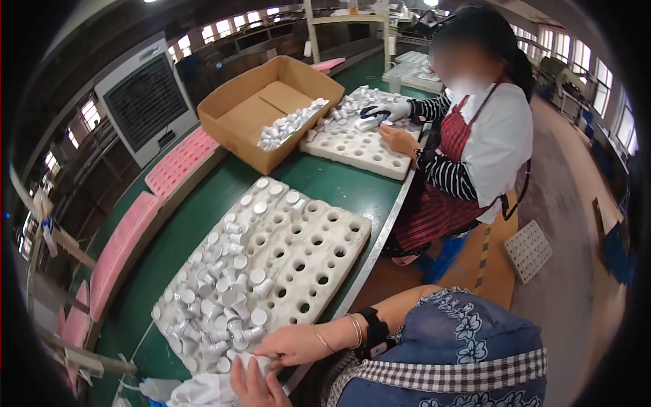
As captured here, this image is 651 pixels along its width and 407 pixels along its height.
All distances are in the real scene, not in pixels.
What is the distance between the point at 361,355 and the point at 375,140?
1.991 feet

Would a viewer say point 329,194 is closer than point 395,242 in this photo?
Yes

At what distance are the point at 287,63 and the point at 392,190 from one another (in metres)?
0.716

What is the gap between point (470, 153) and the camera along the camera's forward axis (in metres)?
0.444

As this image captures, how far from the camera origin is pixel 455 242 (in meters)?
0.737

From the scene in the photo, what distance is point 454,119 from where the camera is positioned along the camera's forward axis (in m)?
0.527

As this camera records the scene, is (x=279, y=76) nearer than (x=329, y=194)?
No

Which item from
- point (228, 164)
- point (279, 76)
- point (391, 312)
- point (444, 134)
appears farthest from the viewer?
point (279, 76)

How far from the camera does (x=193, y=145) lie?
2.663ft

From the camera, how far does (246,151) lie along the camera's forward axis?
611mm

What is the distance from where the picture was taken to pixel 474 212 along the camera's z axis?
1.839 ft

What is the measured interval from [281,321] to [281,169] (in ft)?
1.568

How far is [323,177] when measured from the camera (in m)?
0.625

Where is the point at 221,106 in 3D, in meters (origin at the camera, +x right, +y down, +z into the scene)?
(-0.395, -0.366, 0.657)

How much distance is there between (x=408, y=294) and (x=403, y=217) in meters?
0.391

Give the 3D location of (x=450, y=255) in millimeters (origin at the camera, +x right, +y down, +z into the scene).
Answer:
(573, 241, 809)

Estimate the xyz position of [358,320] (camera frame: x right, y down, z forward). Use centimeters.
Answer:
(5.4, 19.0, 29.5)

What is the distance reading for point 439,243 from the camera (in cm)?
80.5

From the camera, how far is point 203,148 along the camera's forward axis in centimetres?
78.3

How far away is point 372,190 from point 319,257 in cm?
25.2

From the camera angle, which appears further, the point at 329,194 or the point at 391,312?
the point at 329,194

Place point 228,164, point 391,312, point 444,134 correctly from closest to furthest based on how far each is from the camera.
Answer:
1. point 391,312
2. point 444,134
3. point 228,164

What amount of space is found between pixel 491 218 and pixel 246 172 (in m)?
0.911
